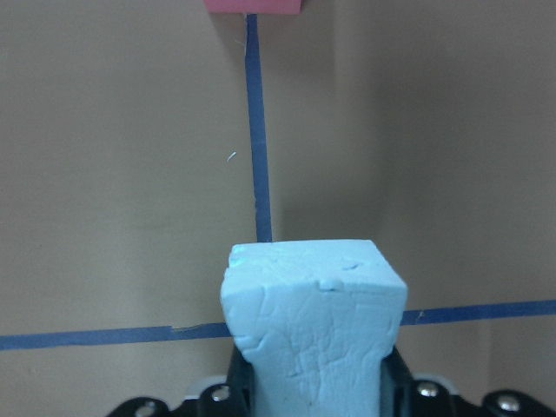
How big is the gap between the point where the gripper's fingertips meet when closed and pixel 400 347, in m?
0.14

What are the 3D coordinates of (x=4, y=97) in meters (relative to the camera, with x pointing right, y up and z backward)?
(-0.178, 0.071, -0.257)

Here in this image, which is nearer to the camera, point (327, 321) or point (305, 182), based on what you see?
point (327, 321)

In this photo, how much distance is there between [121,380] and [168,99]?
19.0 cm

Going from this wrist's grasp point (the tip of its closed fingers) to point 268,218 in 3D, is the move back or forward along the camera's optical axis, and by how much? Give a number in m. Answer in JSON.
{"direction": "forward", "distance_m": 0.108}

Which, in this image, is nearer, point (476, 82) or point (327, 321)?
point (327, 321)

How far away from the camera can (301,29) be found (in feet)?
0.86

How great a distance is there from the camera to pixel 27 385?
0.27 m

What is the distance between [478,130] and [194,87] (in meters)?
0.19

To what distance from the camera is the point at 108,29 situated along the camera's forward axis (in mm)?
257

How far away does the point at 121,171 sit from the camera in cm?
26.3

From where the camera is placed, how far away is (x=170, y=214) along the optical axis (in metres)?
0.27

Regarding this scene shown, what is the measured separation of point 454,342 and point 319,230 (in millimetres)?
124

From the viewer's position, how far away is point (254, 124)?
0.27 meters

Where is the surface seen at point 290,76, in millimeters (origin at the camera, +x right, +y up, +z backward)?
(6, 86, -264)

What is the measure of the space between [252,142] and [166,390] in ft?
0.58

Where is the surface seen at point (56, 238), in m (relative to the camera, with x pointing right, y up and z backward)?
(-0.148, -0.020, -0.264)

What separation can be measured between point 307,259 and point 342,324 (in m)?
0.03

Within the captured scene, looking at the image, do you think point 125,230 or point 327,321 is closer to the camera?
point 327,321

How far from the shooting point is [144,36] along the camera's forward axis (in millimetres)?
258

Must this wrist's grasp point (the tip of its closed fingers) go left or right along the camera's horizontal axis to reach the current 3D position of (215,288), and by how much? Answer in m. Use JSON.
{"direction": "left", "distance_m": 0.057}

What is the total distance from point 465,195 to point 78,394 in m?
0.29

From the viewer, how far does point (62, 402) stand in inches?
10.63

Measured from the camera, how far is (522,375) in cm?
28.3

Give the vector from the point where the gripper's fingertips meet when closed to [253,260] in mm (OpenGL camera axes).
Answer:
(-24, 37, -6)
